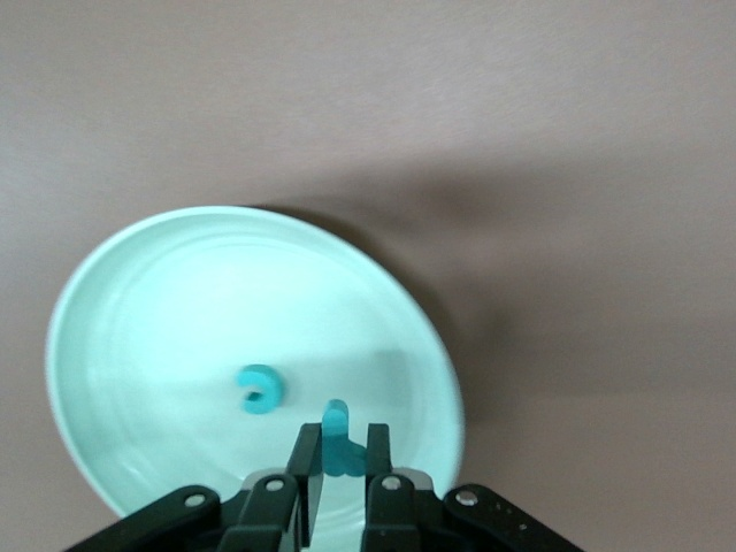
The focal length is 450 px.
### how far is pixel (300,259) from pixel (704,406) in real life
about 19.2 centimeters

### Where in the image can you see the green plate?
(151,300)

